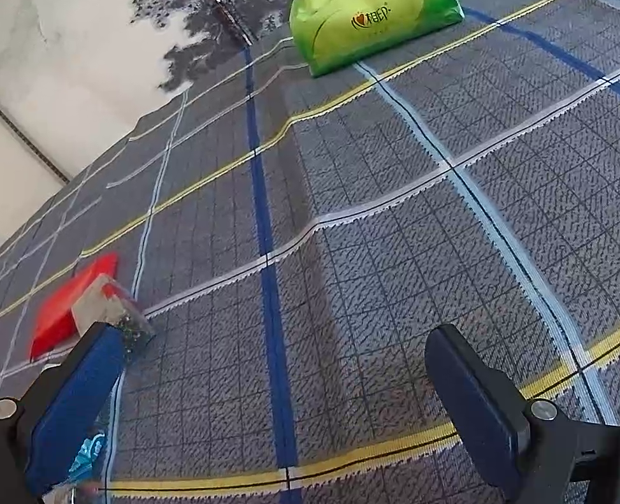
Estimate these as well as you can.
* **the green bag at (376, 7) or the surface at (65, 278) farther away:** The surface at (65, 278)
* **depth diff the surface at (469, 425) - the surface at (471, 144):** -9.2 centimetres
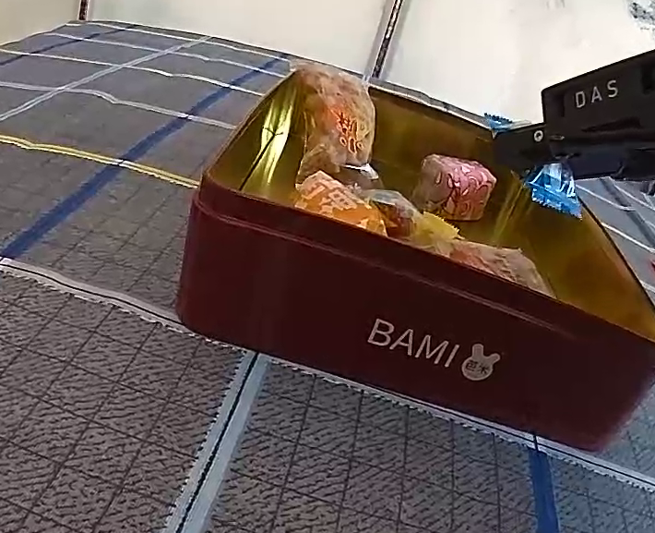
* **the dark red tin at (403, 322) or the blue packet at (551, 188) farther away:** The blue packet
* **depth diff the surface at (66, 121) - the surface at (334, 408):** 15.3 centimetres
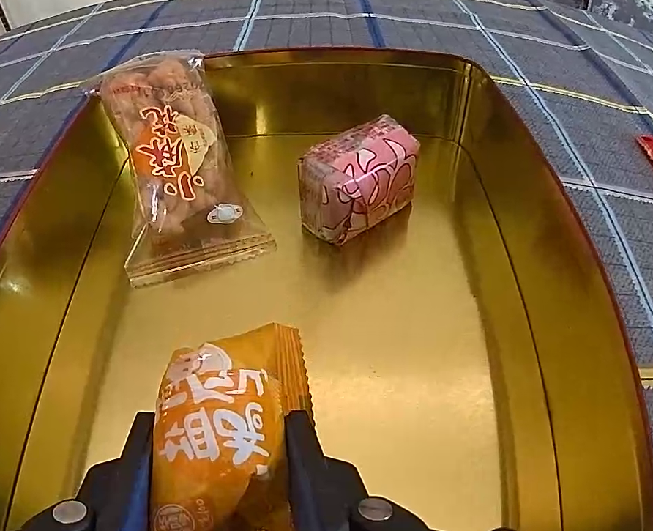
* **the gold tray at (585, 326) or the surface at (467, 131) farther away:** The surface at (467, 131)
